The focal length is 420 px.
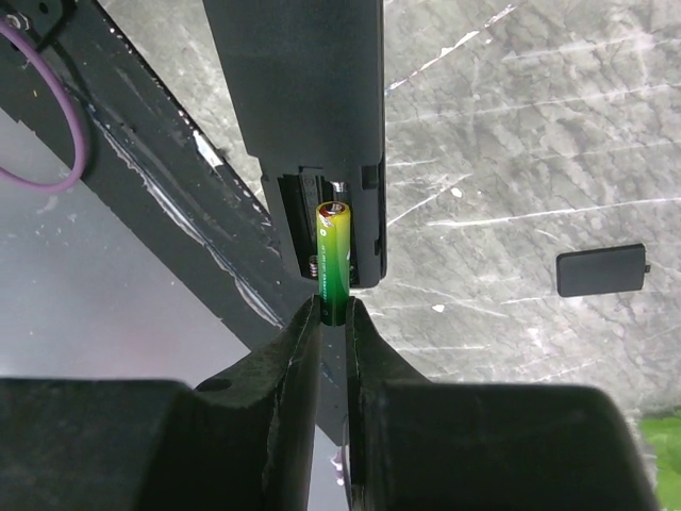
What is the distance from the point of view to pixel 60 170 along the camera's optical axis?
1.123ft

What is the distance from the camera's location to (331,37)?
0.286 ft

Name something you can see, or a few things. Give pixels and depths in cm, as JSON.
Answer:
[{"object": "remote control", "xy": [298, 85], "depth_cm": 9.6}, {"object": "green-and-yellow battery", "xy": [333, 256], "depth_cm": 12.6}]

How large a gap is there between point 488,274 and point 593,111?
0.133 meters

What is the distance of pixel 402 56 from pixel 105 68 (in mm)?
207

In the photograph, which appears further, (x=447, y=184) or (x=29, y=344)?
(x=29, y=344)

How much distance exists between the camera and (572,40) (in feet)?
0.764

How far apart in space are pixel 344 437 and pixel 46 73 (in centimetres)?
43.1

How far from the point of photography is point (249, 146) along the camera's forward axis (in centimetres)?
11.3

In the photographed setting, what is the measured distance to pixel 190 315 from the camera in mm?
410

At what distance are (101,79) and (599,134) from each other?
338 millimetres

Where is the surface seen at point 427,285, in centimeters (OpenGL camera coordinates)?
(6.5, -2.7, -34.3)

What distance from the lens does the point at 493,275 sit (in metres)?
0.326

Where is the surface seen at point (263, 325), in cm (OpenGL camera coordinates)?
(-8.1, -6.8, -39.8)

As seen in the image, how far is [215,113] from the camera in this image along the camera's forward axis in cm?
29.6

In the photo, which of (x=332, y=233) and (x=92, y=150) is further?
(x=92, y=150)

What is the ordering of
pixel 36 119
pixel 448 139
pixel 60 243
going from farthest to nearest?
1. pixel 60 243
2. pixel 36 119
3. pixel 448 139

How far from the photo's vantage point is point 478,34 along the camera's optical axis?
9.45 inches
